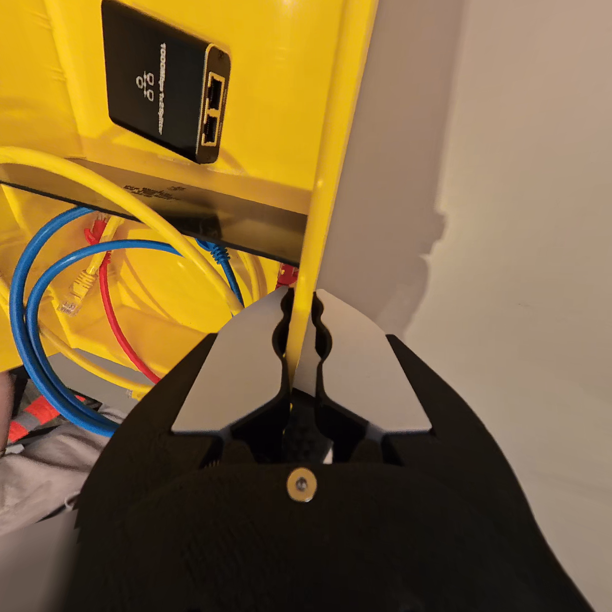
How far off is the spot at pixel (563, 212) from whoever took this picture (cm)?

I'd estimate 12.8 cm.

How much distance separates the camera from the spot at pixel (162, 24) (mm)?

Its depth is about 118 mm.

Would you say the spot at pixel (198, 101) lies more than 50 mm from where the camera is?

yes

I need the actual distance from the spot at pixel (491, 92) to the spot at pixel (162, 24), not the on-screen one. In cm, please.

That's roughly 15.3 cm.

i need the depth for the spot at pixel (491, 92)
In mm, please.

Around 115 mm.

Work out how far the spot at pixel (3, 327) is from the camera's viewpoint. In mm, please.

The depth is 174 mm.

